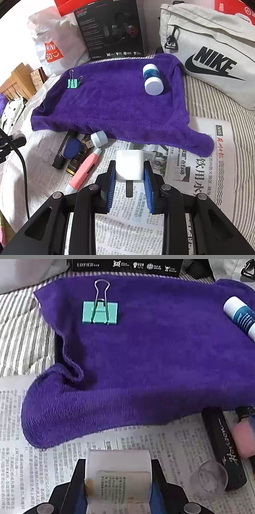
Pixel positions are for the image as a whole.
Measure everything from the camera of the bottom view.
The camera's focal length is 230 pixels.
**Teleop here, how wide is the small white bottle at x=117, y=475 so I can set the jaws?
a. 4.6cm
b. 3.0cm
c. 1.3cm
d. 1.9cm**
b.

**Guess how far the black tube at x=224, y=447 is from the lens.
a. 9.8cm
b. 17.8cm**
b.

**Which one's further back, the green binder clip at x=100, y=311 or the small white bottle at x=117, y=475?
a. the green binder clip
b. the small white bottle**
a.

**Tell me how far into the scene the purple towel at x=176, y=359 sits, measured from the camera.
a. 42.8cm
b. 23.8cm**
b.

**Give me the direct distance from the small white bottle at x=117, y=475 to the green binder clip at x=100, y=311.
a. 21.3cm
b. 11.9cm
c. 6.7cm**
a.

